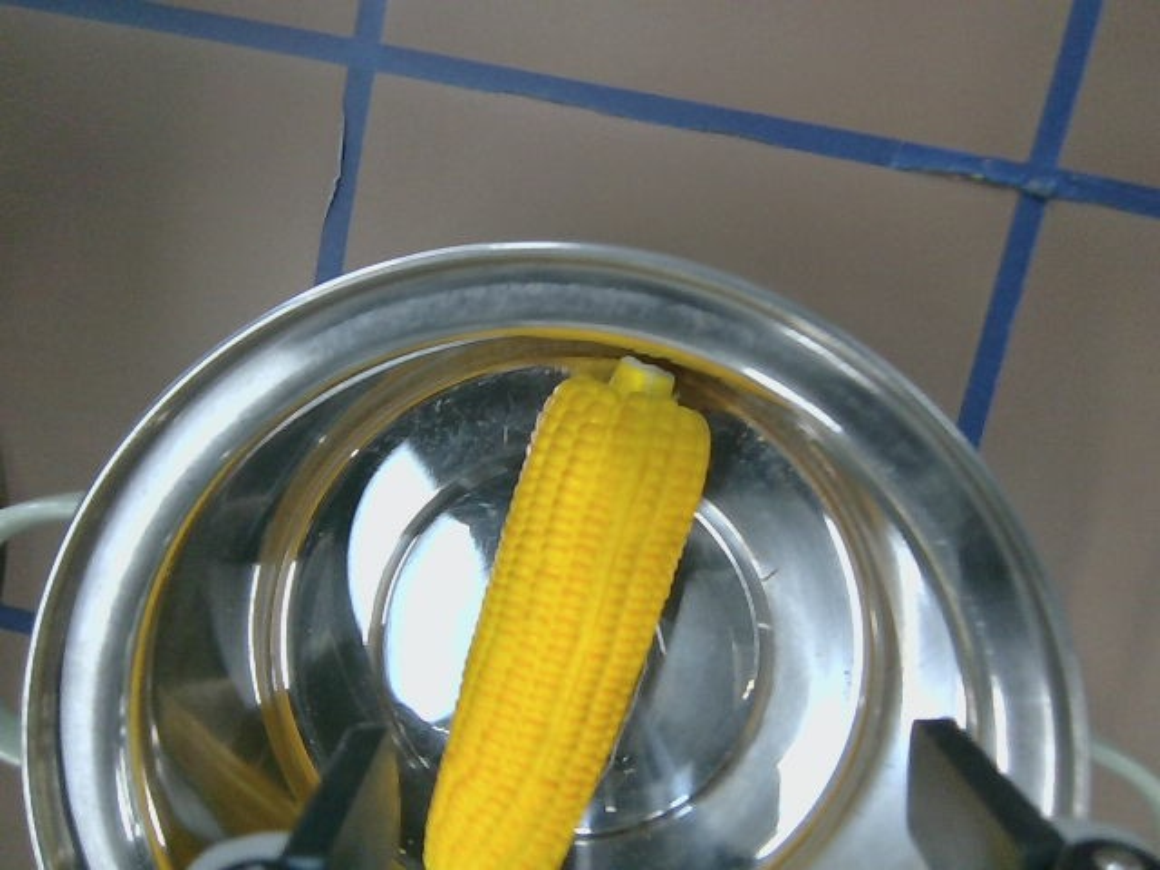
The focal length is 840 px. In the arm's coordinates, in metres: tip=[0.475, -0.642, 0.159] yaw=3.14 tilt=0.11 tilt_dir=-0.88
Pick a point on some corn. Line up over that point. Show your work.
Corn: pixel (609, 484)
Spot straight below the gripper: (645, 640)
Offset right in the image ≈ -0.008 m
Offset up in the image ≈ 0.043 m
Image right, in the arm's axes = (cos(yaw), sin(yaw)) = (cos(3.14), sin(3.14)) = (-1.000, 0.002)
Image up, in the arm's axes = (-sin(yaw), cos(yaw)) = (-0.002, -1.000)
Move = offset right * image right + offset up * image up = -0.008 * (-1.000, 0.002) + 0.043 * (-0.002, -1.000) = (0.008, -0.043) m
Target = tip + move = (0.475, -0.642) + (0.008, -0.043) = (0.483, -0.685) m
Length of the move = sqrt(0.008^2 + (-0.043)^2) = 0.044 m
Lined up already (within 0.02 m)? 0.044 >= 0.02, so no
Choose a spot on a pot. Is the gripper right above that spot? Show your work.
Pot: pixel (267, 584)
Spot straight below the gripper: (645, 640)
Offset right in the image ≈ -0.112 m
Offset up in the image ≈ 0.013 m
Image right, in the arm's axes = (cos(yaw), sin(yaw)) = (cos(3.14), sin(3.14)) = (-1.000, 0.002)
Image up, in the arm's axes = (-sin(yaw), cos(yaw)) = (-0.002, -1.000)
Move = offset right * image right + offset up * image up = -0.112 * (-1.000, 0.002) + 0.013 * (-0.002, -1.000) = (0.112, -0.013) m
Target = tip + move = (0.475, -0.642) + (0.112, -0.013) = (0.587, -0.655) m
Length of the move = sqrt(0.112^2 + (-0.013)^2) = 0.113 m
Lined up (within 0.02 m)? 0.113 >= 0.02, so no
